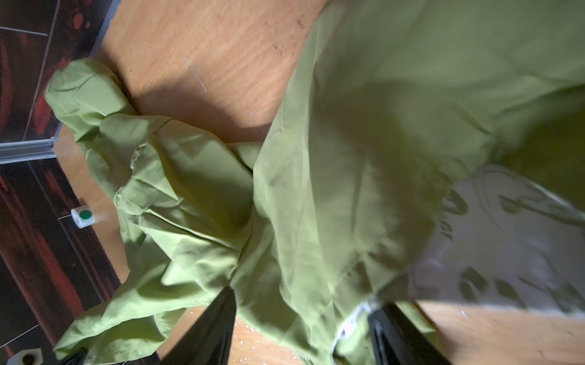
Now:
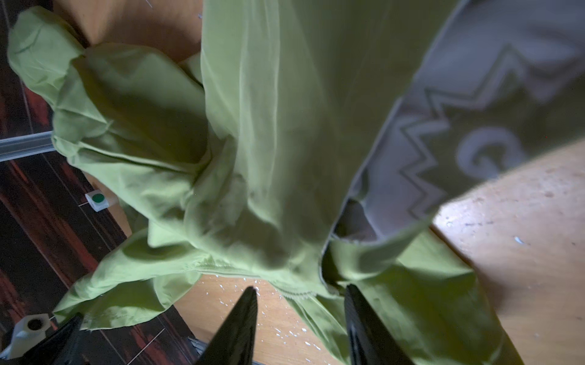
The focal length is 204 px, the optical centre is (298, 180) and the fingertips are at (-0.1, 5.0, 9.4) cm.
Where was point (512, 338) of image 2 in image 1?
out of view
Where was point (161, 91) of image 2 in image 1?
[216, 171]
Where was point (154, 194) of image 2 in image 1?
[207, 263]
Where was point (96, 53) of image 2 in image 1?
[167, 133]
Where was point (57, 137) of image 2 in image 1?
[121, 197]
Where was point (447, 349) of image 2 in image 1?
out of view
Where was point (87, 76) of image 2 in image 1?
[163, 155]
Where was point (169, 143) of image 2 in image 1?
[218, 214]
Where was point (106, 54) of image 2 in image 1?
[175, 136]
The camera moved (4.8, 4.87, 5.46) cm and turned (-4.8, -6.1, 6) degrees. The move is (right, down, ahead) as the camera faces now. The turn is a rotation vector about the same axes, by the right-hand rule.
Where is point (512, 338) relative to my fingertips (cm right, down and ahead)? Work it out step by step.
In image 1: out of view, so can't triangulate
Depth ≈ 15.3 cm
Right of the camera ≈ 16.1 cm
Down from the camera ≈ 11.1 cm
From the fingertips = (right, down, depth) − fingertips = (16.1, 11.1, 15.3) − (-0.1, 5.0, 9.4) = (16.2, 6.1, 5.9) cm
Between the fingers? no
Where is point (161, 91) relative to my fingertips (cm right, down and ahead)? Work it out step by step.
In image 1: (216, 171)
Lens distortion: small
Corrected for the turn = (216, 171) rotated by (4.8, 6.1, -6) degrees = (239, 162)
Parallax in x = 239 − 161 = 78 px
Pixels from centre = 239 − 298 = -59 px
Depth = (focal length × move right − pixels from centre × move ahead) / parallax = (204 × 4.8 − (-59) × 5.46) / 78 = (979.2 − (-322.14)) / 78 = 1301.34 / 78 = 16.7 cm
Right of the camera ≈ -11.2 cm
Down from the camera ≈ -6.9 cm
From the fingertips = (right, down, depth) − fingertips = (-11.2, -6.9, 16.7) − (-0.1, 5.0, 9.4) = (-11.1, -11.9, 7.3) cm
Between the fingers? no
